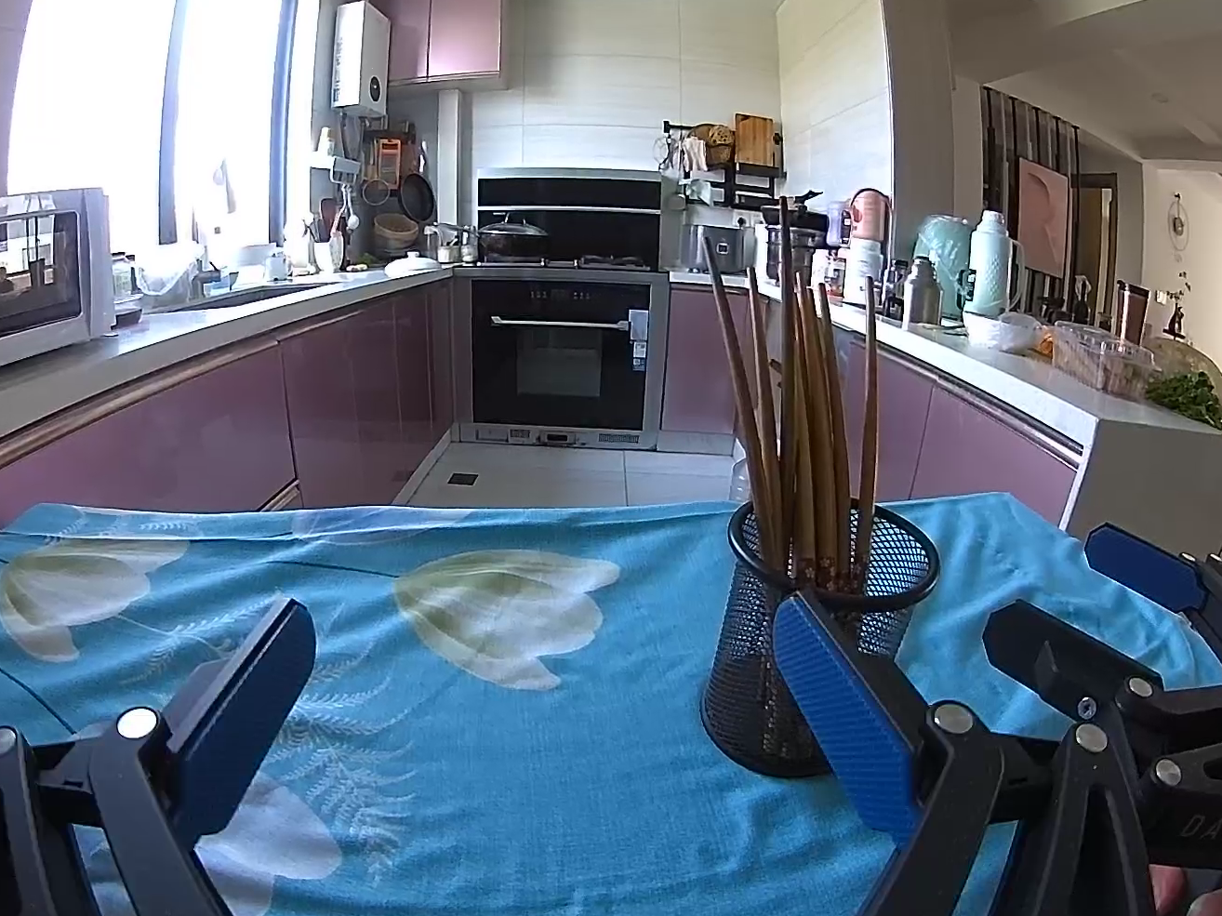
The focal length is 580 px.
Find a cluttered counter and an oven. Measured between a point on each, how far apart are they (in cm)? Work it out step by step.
Cluttered counter: at (1033, 379), depth ~ 59.6 cm
Oven: at (564, 359), depth ~ 241.2 cm
Difference across the image ~ 66.3 cm
Depth difference = 241.2 - 59.6 = 181.6 cm
Total distance = sqrt(difference across the image**2 + depth difference**2) = sqrt(66.3**2 + 181.6**2) = 193.3 cm
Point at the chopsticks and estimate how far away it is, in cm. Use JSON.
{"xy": [802, 405], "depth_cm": 23.8}
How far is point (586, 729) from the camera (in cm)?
23.1
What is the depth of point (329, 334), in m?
1.287
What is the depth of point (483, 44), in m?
2.216
